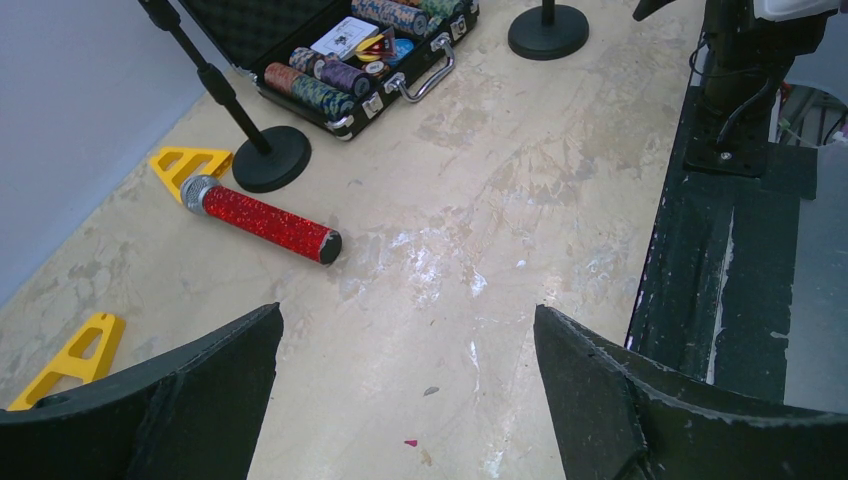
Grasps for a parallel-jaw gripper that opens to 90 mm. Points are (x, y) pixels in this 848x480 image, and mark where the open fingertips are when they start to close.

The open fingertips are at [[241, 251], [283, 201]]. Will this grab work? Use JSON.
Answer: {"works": true}

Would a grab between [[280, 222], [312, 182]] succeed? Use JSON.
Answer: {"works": false, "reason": "finger_hits_object"}

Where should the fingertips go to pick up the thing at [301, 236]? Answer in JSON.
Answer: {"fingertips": [[256, 257], [268, 196]]}

